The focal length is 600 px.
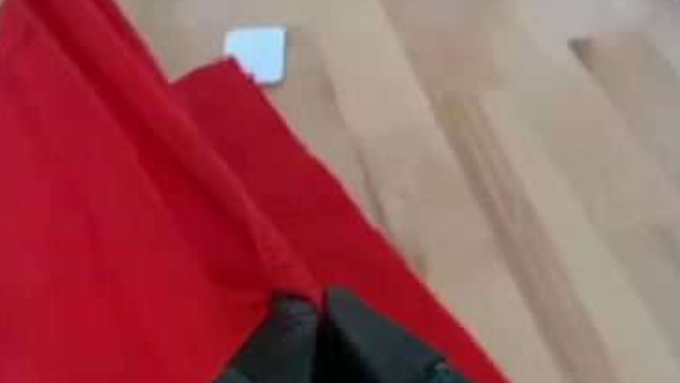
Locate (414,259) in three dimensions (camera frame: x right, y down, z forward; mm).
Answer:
(31, 30, 264)

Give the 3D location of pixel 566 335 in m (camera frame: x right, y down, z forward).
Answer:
(0.089, 0.057, 0.247)

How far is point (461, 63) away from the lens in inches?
13.90

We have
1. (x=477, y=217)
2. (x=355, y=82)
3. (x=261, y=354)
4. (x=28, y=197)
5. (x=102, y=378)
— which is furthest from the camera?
(x=355, y=82)

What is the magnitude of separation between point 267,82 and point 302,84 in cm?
1.9

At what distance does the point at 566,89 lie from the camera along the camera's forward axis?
34.4 centimetres

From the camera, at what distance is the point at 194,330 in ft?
0.696

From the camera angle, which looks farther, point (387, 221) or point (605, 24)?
point (605, 24)

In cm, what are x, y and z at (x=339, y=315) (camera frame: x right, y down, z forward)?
(0.0, 1.9, 9.2)

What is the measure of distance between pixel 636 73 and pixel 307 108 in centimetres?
18.4

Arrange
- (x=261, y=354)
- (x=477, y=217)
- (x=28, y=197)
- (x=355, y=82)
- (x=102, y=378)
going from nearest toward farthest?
(x=261, y=354) < (x=102, y=378) < (x=28, y=197) < (x=477, y=217) < (x=355, y=82)

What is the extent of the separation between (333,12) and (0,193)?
225 millimetres

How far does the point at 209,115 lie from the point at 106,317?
0.124m

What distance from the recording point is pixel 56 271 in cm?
22.5

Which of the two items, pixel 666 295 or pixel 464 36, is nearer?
pixel 666 295

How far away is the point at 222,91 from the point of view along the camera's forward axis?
0.315m

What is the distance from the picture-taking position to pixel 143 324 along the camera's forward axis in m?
0.212

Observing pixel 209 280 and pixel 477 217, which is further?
pixel 477 217

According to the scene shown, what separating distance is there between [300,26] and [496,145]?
13.8 centimetres

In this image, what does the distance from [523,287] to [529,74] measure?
0.141 metres

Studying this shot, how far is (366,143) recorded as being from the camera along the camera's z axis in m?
0.307

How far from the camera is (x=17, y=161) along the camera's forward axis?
254mm

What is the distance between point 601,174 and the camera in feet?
1.000
